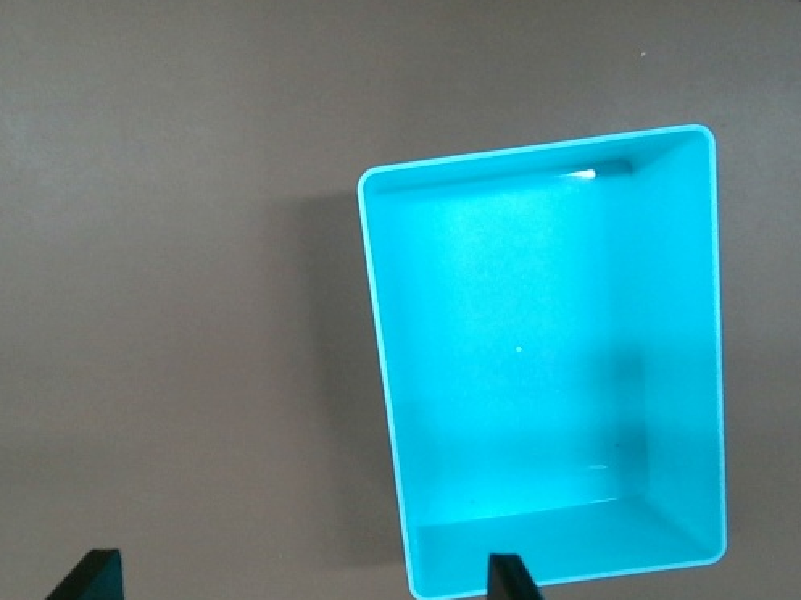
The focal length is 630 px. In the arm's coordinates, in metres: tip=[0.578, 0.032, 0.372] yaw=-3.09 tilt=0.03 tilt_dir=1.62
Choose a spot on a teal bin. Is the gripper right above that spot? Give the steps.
Teal bin: at (547, 281)
Where the gripper would land: (334, 348)
Error right in the image ≈ 0.177 m
Error up in the image ≈ 0.055 m
Image right, in the arm's axes = (cos(yaw), sin(yaw)) = (cos(-3.09), sin(-3.09)) = (-0.999, -0.052)
Image up, in the arm's axes = (-sin(yaw), cos(yaw)) = (0.052, -0.999)
Move = error right × image right + error up × image up = 0.177 × (-0.999, -0.052) + 0.055 × (0.052, -0.999) = (-0.174, -0.064) m
Goal = tip + move = (0.578, 0.032) + (-0.174, -0.064) = (0.404, -0.032) m
Distance to move = √((-0.174)² + (-0.064)²) = 0.185 m
Lined up (within 0.02 m)? 0.185 ≥ 0.02, so no
